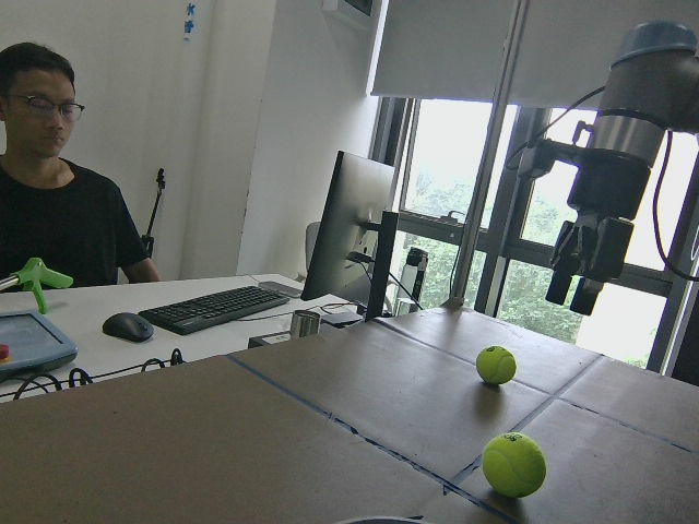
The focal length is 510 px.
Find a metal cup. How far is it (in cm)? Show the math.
Pixel: (304, 321)
Opposite edges: (291, 324), (319, 324)
Apparent size = 319 - 291 = 28 px
Actual size ~ 5.6 cm
Depth = focal length * actual size / apparent size = 510 * 5.6 / 28 = 102.0 cm
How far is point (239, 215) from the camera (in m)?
2.460
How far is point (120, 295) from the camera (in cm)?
129.5
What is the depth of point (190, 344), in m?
1.063
